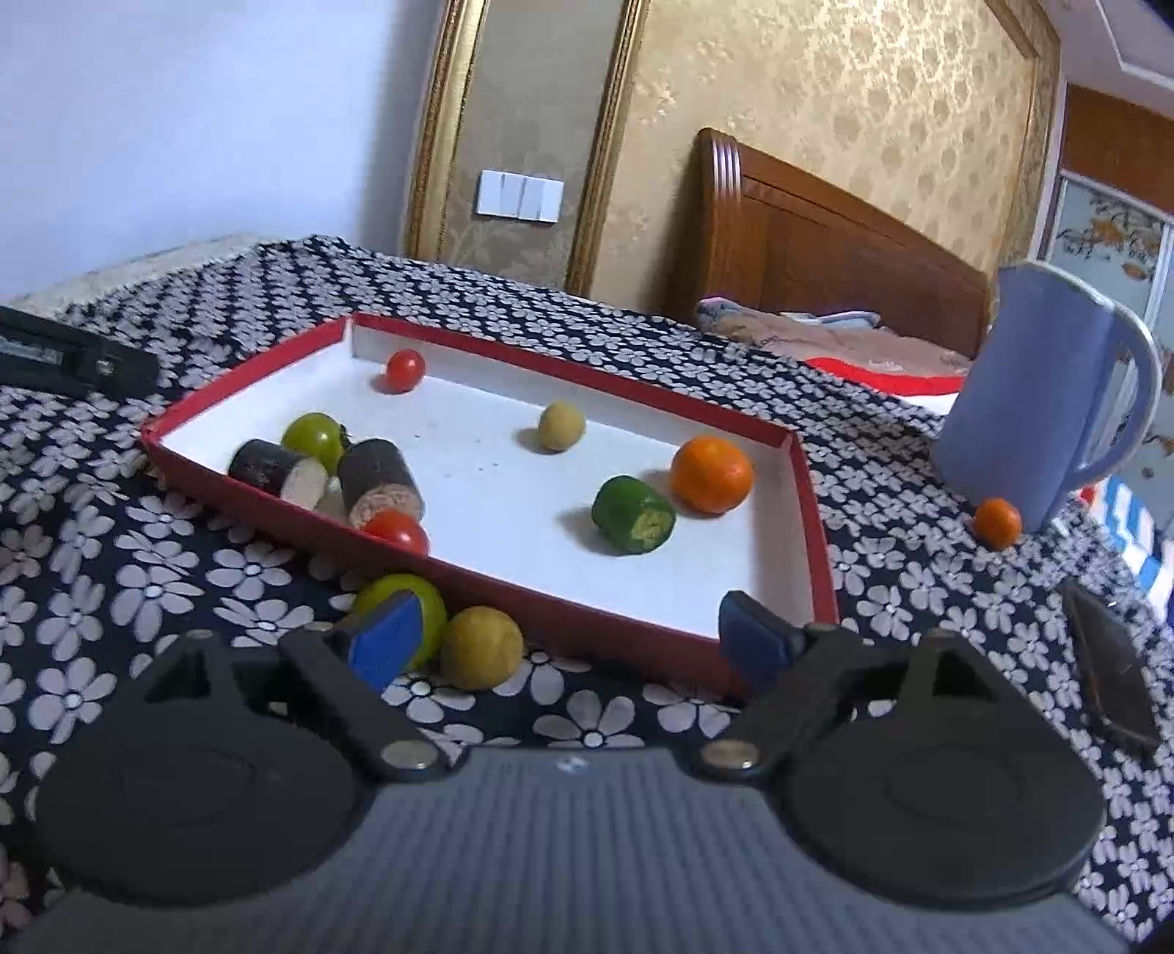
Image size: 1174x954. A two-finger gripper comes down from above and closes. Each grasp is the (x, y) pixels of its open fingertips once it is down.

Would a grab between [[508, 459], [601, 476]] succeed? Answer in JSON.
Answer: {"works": false, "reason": "misses"}

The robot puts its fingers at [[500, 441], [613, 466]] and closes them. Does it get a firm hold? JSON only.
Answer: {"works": false, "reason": "slips"}

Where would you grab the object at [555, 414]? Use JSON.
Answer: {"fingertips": [[520, 432], [600, 446]]}

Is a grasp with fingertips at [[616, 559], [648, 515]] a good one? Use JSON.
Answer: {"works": true}

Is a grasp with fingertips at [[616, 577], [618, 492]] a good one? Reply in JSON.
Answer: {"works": true}

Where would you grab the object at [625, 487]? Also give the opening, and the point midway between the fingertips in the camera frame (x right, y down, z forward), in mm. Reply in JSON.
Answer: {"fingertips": [[549, 498], [713, 554]], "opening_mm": 84, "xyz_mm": [30, 30, 260]}

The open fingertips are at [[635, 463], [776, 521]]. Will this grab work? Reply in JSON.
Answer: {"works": true}

